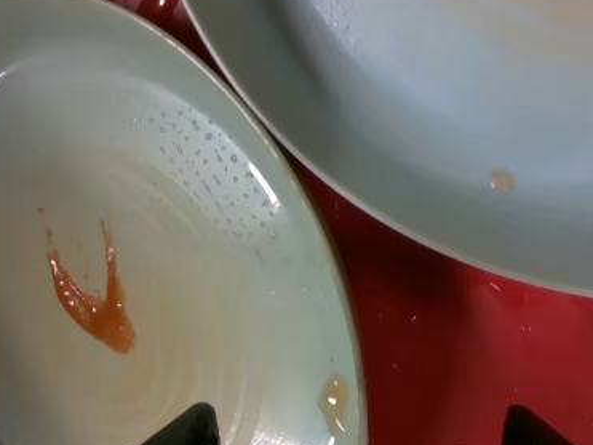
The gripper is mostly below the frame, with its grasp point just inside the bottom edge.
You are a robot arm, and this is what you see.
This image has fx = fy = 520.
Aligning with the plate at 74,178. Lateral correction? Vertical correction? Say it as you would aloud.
left seventy-nine millimetres and up twenty-seven millimetres
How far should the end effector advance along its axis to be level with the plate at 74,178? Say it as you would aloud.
sixty-four millimetres
